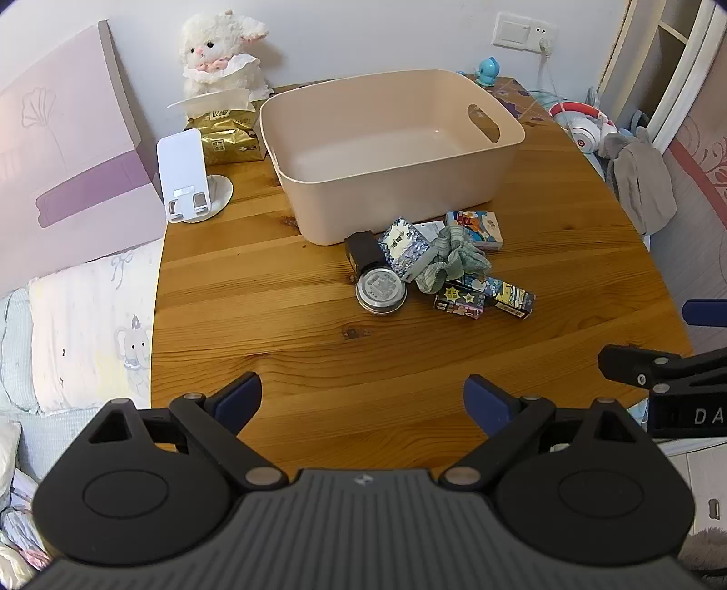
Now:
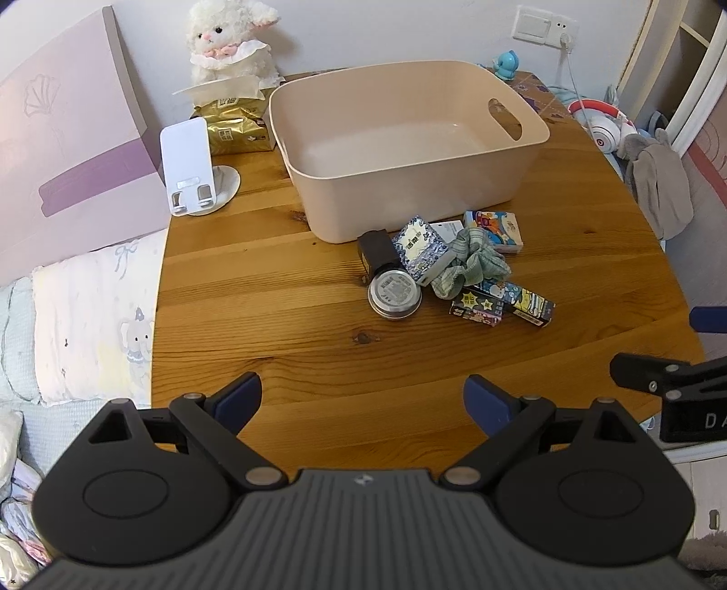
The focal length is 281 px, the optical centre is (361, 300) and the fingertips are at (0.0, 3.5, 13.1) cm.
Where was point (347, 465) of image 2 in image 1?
[346, 463]
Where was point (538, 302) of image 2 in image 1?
[519, 294]
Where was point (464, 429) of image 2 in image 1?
[452, 417]
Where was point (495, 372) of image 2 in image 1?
[480, 362]
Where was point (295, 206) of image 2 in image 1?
[286, 211]
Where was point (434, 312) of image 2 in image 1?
[419, 307]
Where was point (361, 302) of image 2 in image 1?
[351, 299]
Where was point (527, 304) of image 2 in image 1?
[508, 297]
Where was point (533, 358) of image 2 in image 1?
[516, 348]
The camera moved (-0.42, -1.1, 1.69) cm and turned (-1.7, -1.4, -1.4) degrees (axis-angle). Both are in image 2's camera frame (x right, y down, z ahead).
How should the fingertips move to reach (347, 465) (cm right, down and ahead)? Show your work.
Match in image 1: (346, 463)
Lens distortion: too large to triangulate
Depth by eye ~ 22.0 cm
Right of the camera ~ -1.2 cm
Down from the camera ~ 14.7 cm
Offset = (right, down, depth) - fingertips = (-1.2, 14.7, 22.0) - (0.0, 3.5, 13.1) = (-1.2, 11.2, 8.9) cm
Between the fingers? no
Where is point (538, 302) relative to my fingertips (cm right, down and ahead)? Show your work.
Match in image 1: (519, 294)
Lens distortion: too large to triangulate
Depth by eye ~ 24.0 cm
Right of the camera ~ 17.7 cm
Down from the camera ~ 0.2 cm
Offset = (right, down, depth) - fingertips = (17.7, 0.2, 24.0) - (0.0, 3.5, 13.1) = (17.7, -3.3, 10.9) cm
Between the fingers? no
